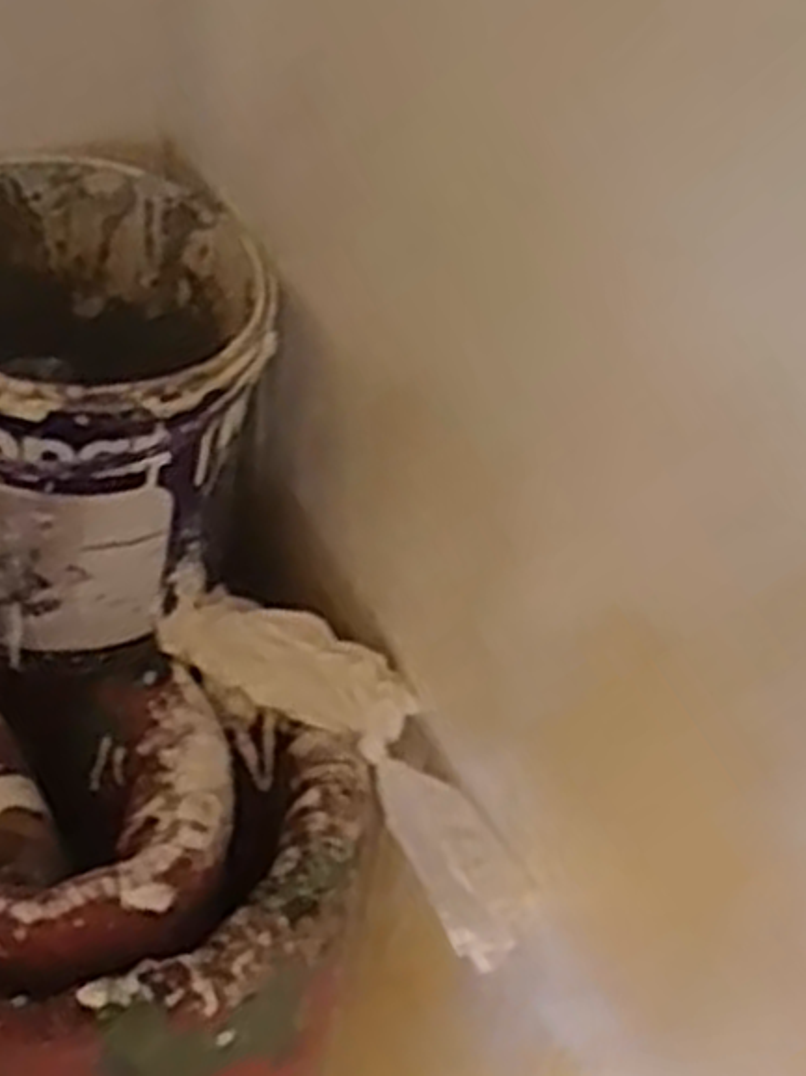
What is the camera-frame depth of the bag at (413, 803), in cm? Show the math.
Edge pixels: (181, 589), (522, 939)
Real size parallel to the image plane ≈ 24.3 cm
Size in pixels = √((522 − 181)² + (939 − 589)²) = 489 px
Focal length ≈ 1420 px
Distance = focal length × real size / size in pixels = 1420 × 24.3 / 489 = 70.6 cm
